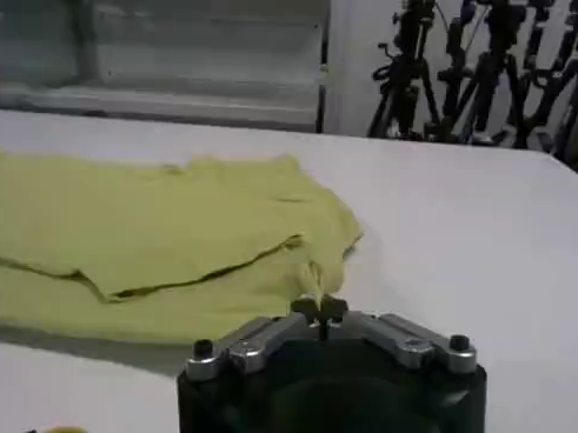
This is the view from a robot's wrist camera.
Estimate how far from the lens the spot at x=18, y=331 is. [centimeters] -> about 26.1 cm
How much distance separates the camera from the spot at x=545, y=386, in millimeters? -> about 223 mm
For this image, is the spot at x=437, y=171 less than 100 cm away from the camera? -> yes
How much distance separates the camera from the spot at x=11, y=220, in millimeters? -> about 368 mm
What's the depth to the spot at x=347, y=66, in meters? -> about 1.476 m
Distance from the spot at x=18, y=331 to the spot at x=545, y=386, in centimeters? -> about 33.5 cm
